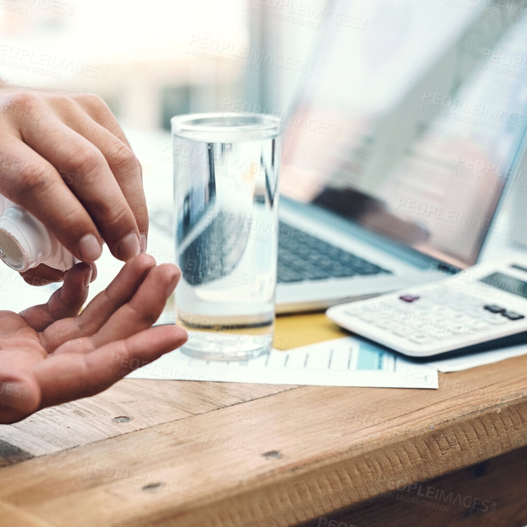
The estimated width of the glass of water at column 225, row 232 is 2.4 inches.
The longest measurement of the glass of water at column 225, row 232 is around 5.8 inches.
